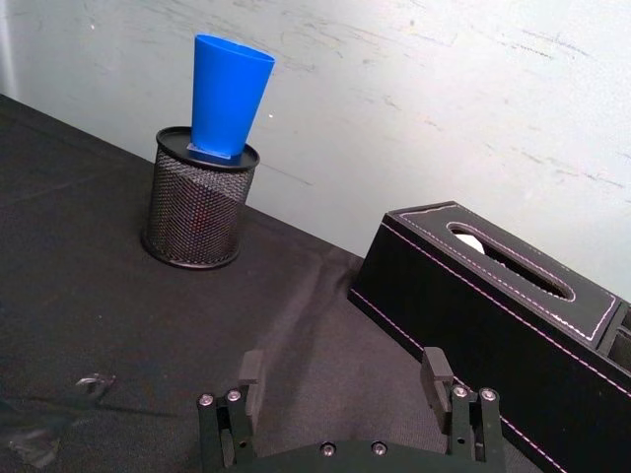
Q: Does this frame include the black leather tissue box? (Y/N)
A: Y.
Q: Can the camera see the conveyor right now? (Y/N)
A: N.
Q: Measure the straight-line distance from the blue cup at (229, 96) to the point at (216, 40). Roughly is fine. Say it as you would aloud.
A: Two inches.
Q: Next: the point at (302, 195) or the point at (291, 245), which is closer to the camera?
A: The point at (291, 245).
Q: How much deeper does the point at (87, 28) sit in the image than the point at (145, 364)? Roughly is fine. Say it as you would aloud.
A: Twenty inches.
